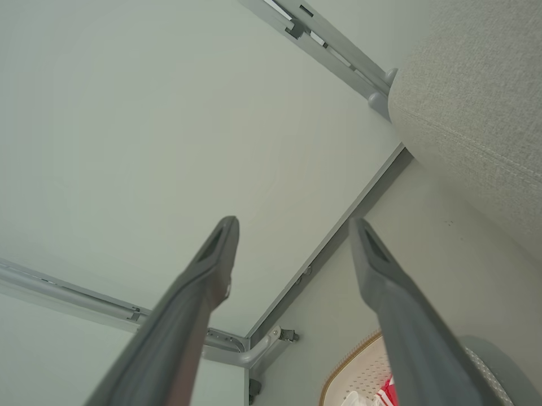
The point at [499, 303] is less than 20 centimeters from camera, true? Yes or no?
no

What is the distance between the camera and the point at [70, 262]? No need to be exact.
about 87 centimeters

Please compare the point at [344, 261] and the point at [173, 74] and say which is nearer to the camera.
the point at [173, 74]

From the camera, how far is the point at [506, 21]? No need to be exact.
about 23 centimeters

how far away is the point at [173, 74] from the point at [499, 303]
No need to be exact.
about 81 centimeters

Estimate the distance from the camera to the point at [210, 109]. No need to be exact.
about 69 centimeters

